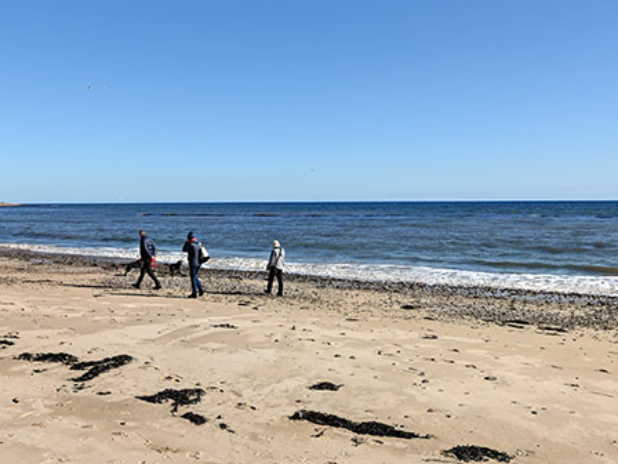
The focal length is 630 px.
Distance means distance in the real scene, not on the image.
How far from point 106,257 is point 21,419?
2082 cm

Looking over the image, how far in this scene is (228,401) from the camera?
5.87 meters

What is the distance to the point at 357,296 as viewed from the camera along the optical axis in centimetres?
1452

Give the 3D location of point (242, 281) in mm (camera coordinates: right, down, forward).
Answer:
(-1834, 1338, 17128)

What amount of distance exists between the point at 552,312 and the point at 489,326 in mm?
2523

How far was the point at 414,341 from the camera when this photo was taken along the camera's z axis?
28.8ft

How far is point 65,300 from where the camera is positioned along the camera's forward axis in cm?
1240

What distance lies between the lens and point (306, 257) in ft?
83.5

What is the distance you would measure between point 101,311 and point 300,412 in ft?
21.1

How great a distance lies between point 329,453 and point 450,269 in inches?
638

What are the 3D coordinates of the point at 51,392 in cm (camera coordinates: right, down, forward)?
(-243, 152, 591)

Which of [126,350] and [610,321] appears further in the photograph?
[610,321]

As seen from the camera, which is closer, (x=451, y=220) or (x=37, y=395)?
(x=37, y=395)

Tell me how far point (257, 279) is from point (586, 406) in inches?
482

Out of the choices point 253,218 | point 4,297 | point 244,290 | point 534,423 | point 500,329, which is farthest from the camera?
point 253,218

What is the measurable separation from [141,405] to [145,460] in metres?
1.31

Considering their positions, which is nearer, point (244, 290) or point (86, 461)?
point (86, 461)

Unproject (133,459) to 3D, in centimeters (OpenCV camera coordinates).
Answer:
(-124, 159, 440)

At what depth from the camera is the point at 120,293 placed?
13.9m

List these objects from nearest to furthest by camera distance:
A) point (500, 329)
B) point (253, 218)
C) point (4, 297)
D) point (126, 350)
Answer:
point (126, 350) → point (500, 329) → point (4, 297) → point (253, 218)

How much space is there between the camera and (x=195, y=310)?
1140cm

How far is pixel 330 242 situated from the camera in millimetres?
33384

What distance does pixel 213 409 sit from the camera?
221 inches
